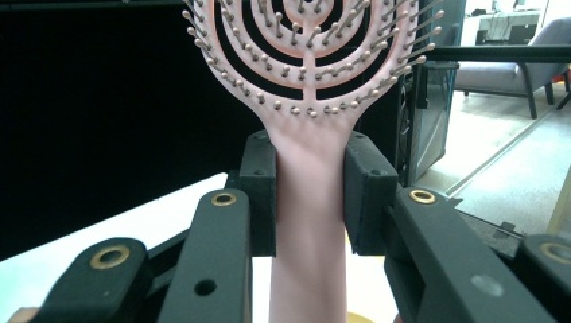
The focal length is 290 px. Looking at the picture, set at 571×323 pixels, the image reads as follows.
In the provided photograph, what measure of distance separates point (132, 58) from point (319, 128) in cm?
46.0

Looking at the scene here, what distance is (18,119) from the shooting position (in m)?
0.376

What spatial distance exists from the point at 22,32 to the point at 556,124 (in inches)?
128.35

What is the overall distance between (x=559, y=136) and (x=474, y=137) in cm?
56.8

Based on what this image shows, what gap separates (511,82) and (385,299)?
10.130 ft

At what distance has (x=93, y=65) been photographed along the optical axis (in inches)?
16.34

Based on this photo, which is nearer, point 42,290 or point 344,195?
point 344,195

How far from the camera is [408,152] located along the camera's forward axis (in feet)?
4.977

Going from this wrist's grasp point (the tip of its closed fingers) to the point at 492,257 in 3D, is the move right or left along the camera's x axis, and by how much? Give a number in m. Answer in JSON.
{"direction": "right", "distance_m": 0.030}

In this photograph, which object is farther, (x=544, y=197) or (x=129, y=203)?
(x=544, y=197)

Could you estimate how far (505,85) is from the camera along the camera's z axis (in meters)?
2.586

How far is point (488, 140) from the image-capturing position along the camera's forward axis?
2237 mm

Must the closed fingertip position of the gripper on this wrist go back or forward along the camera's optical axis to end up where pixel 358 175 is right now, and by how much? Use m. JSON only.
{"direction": "back", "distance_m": 0.031}

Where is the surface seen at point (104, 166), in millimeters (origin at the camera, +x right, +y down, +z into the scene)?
(-288, 8, 464)

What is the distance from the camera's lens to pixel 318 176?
3.56 inches

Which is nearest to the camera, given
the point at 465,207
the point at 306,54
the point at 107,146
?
the point at 306,54

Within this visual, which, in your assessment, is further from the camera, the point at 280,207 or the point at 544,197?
the point at 544,197

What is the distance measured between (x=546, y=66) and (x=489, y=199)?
75.74 inches

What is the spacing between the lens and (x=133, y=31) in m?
0.438

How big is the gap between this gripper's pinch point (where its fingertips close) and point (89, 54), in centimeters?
43.8

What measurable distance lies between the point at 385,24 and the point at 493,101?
3784 millimetres

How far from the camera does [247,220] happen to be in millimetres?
65

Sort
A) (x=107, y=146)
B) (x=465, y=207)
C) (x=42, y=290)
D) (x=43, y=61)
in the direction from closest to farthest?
(x=42, y=290) < (x=43, y=61) < (x=107, y=146) < (x=465, y=207)

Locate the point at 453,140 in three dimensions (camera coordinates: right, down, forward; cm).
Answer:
(132.5, -16.2, 229.6)

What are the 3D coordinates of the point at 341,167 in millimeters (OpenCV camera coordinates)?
(18, 2, 94)

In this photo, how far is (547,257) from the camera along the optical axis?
57 millimetres

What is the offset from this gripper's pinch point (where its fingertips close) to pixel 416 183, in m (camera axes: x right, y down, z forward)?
(0.789, 0.130, 1.656)
